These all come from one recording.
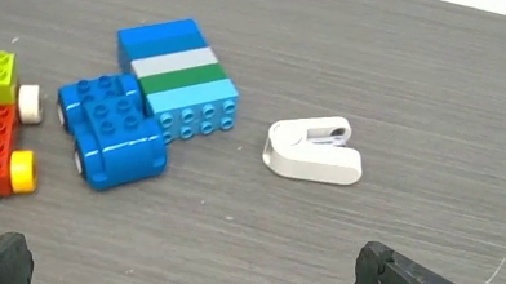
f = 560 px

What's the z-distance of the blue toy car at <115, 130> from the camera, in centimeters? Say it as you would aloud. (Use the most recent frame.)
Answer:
thirty-six centimetres
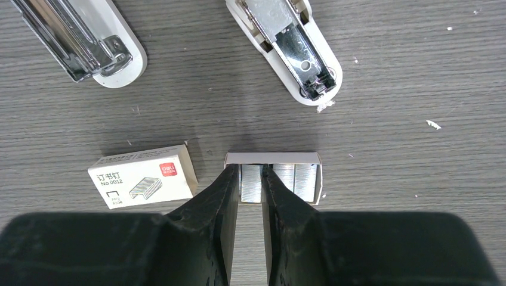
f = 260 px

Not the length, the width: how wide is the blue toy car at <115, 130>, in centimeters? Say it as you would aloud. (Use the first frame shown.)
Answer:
six centimetres
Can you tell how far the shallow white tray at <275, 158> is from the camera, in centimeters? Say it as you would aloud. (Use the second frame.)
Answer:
fifteen centimetres
